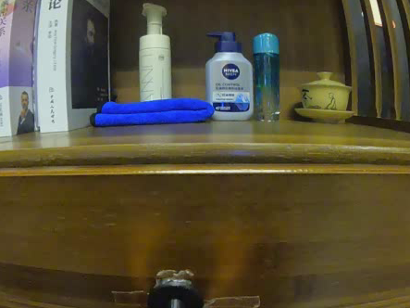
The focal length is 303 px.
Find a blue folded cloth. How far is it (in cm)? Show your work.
Location: (153, 112)
Edges: (93, 115), (213, 108)
Span in the image = √((213 - 93)² + (115 - 108)²) = 120 px
Actual span ≈ 13.5 cm
Depth = focal length · actual span / span in the image = 303 · 13.5 / 120 = 34.1 cm
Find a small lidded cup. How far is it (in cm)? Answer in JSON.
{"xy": [326, 95], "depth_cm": 35.8}
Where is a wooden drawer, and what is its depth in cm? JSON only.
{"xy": [194, 239], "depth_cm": 15.2}
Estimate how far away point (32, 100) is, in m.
0.315
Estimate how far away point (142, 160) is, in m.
0.150
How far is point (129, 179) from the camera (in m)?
0.145
